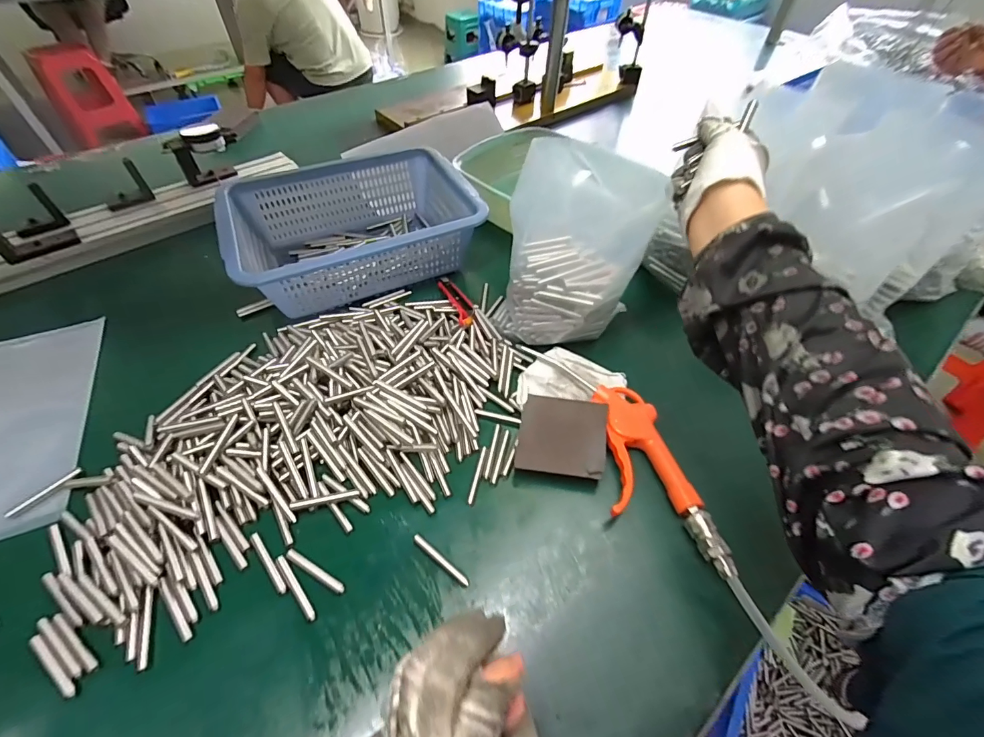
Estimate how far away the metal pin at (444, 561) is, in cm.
34.3
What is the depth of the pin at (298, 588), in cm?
32.3
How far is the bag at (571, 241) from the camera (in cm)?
44.2
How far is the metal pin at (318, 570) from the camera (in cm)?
33.3
